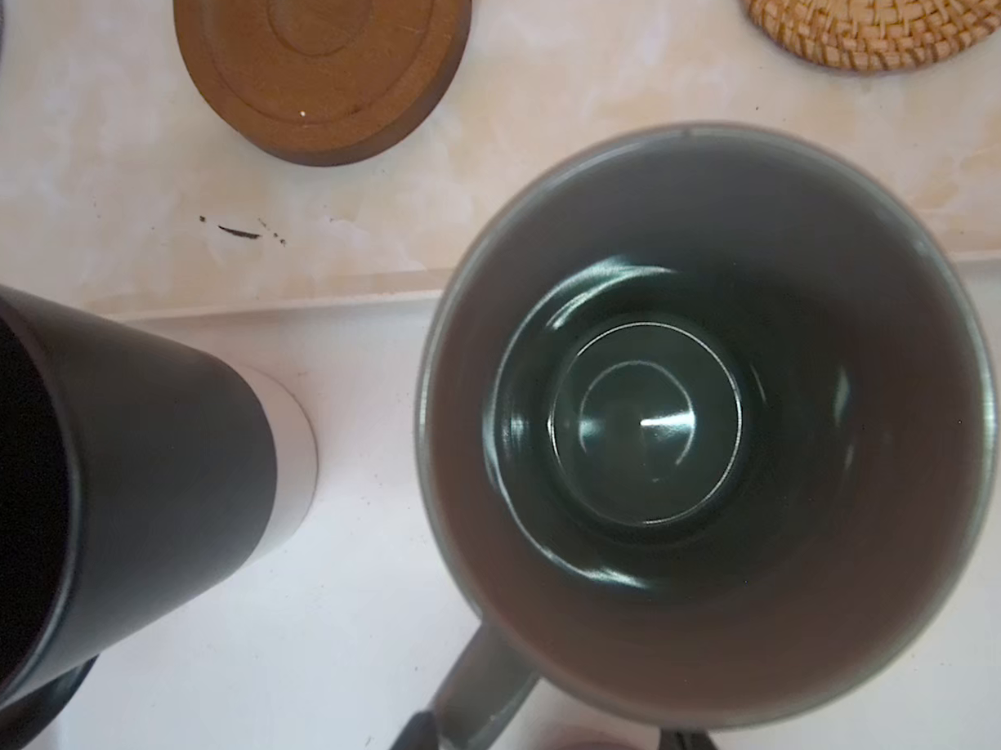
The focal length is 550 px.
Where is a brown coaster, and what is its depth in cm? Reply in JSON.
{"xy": [319, 46], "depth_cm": 20.1}
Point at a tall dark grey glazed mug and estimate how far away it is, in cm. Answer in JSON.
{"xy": [134, 458], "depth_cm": 11.4}
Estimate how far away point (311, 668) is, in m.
0.205
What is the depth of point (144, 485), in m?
0.116
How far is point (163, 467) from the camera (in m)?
0.122
